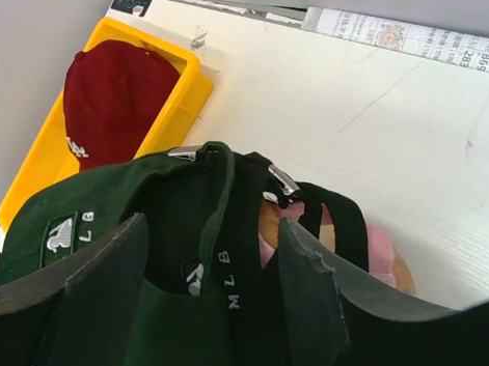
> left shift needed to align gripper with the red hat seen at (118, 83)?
yes
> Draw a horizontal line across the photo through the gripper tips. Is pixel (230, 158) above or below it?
above
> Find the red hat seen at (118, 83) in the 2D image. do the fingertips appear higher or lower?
lower
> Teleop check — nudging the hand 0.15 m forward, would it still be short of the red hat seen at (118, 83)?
yes
